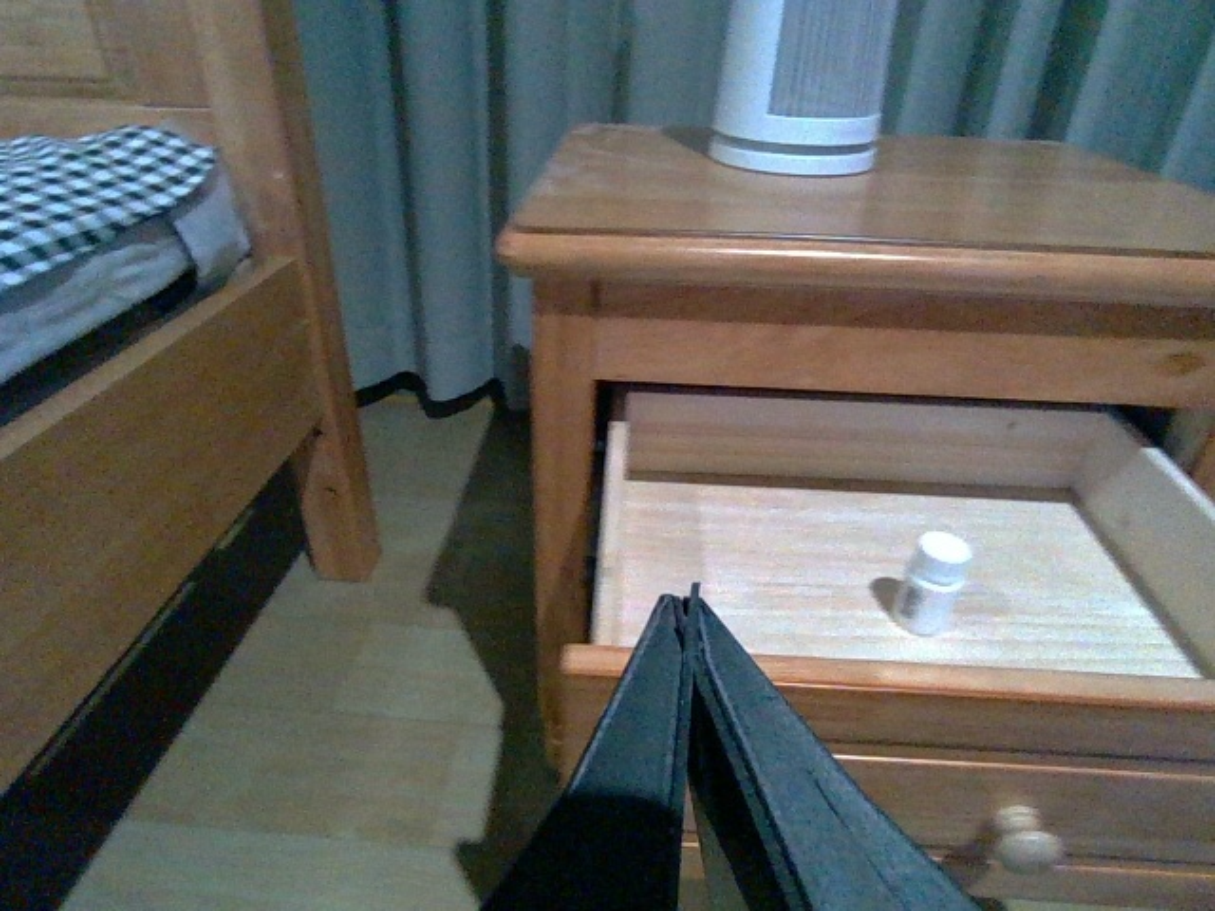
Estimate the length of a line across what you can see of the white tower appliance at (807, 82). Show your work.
Actual size: about 11.8 cm
Opposite edges: (722, 70), (882, 93)
Size in the image = sqrt((882 - 722)^2 + (93 - 70)^2) = 162 px
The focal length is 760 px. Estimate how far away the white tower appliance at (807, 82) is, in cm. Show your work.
Distance from the camera = focal length * actual size / size in the image = 760 * 11.8 / 162 = 55.4 cm
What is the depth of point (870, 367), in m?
0.442
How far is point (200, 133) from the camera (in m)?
0.635
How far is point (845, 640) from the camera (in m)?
0.398
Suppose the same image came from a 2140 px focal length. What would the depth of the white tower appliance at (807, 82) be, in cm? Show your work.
Distance from the camera = focal length * actual size / size in the image = 2140 * 11.8 / 162 = 155.9 cm
